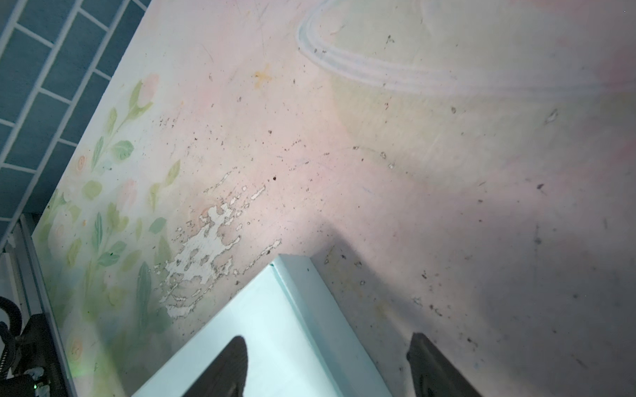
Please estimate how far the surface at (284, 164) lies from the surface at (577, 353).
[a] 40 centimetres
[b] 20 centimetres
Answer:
b
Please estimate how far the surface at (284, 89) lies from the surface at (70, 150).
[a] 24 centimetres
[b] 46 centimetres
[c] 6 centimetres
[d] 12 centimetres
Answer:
b
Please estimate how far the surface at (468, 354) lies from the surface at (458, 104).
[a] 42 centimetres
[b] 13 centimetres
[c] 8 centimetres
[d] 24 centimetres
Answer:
b
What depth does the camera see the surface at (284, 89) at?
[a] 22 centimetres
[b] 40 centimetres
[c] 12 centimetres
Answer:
a
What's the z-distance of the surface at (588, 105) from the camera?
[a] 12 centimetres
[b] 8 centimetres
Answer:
a
